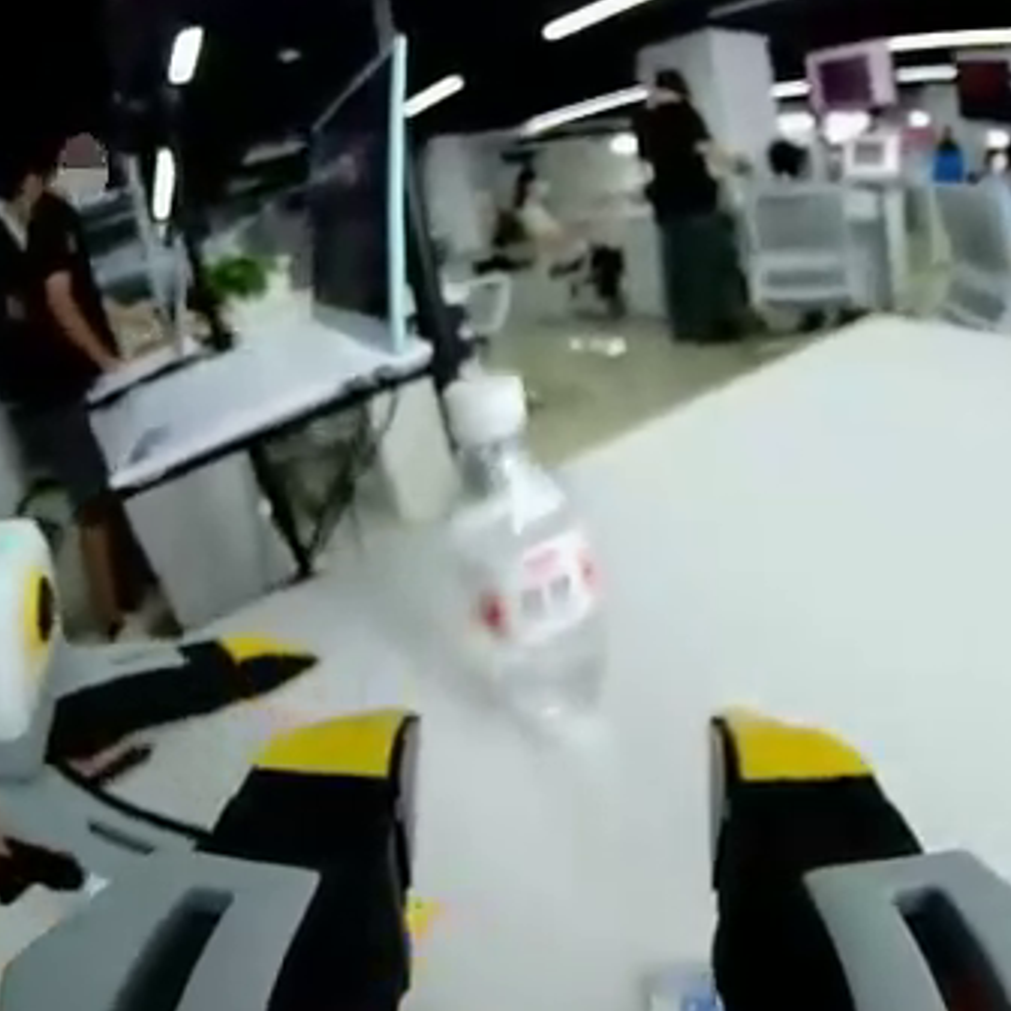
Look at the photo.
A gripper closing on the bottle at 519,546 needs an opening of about 0.058 m.
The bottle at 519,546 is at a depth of 0.260 m.
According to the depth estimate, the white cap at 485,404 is 0.250 m from the camera.
